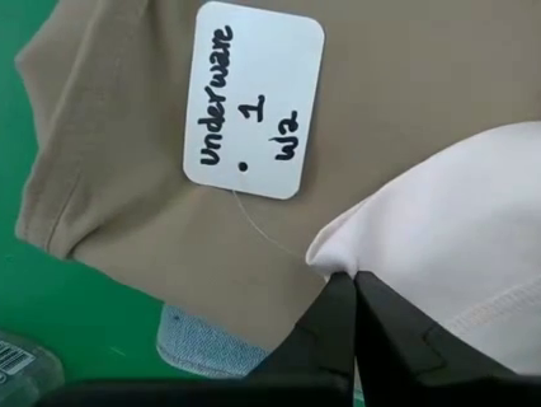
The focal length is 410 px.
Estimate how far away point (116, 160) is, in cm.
11.4
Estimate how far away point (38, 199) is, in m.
0.11
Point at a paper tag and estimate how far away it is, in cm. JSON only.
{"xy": [254, 99], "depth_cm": 11.7}
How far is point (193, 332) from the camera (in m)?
0.15
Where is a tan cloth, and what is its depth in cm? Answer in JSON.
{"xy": [410, 76], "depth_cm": 11.8}
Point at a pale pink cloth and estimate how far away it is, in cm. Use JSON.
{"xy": [328, 256], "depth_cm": 11.3}
